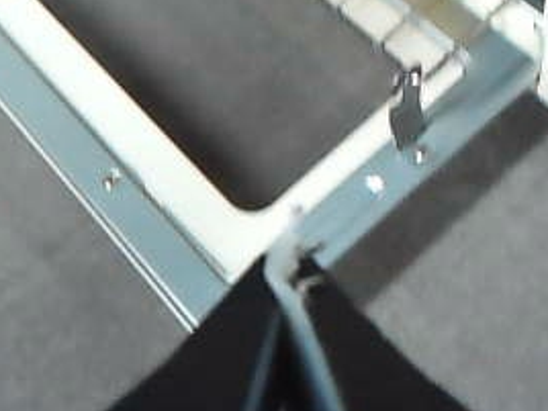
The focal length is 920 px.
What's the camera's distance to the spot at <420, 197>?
38.4 centimetres
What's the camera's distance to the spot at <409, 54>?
37.5 centimetres
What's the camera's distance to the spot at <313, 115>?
40.7 centimetres
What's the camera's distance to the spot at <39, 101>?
38.2 centimetres
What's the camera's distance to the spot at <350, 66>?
41.2 centimetres
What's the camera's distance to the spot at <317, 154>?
39.9 centimetres
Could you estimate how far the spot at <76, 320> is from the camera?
39.3 centimetres
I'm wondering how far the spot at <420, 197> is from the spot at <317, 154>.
4.8 centimetres
